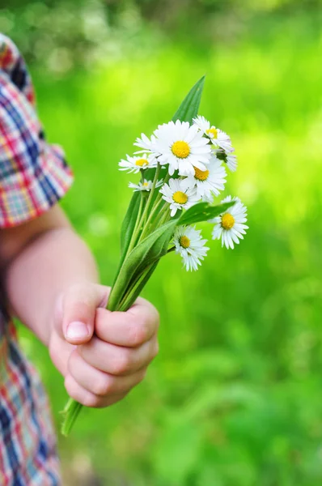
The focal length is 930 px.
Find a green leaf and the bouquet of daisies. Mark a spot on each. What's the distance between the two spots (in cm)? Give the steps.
Green leaf: pixel (159, 235), depth ~ 46.2 cm
Bouquet of daisies: pixel (174, 203), depth ~ 45.6 cm
Difference in the image plane ~ 1.7 cm
Depth difference = 46.2 - 45.6 = 0.6 cm
Distance = sqrt(difference in the image plane**2 + depth difference**2) = sqrt(1.7**2 + 0.6**2) = 1.8 cm
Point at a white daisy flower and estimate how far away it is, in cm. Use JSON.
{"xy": [181, 147], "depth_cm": 44.8}
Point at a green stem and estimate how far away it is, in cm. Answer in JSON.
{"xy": [150, 195], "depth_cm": 47.3}
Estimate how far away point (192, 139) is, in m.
0.452
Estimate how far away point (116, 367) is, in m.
0.568
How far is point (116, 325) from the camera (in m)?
0.543
